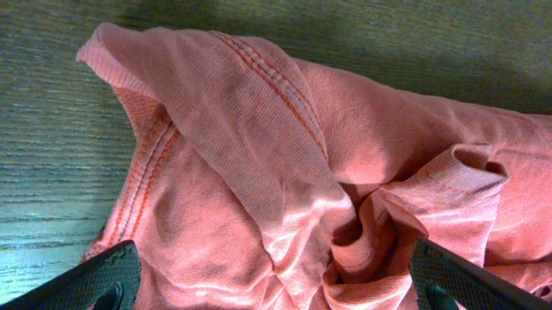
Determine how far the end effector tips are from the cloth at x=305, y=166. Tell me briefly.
Straight-line range from the fingertips to the cloth: 32 mm.
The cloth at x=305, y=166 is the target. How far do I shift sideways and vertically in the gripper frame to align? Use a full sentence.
The sideways and vertical offset from the gripper's axis to the cloth at x=305, y=166 is 10 mm to the right and 29 mm up.
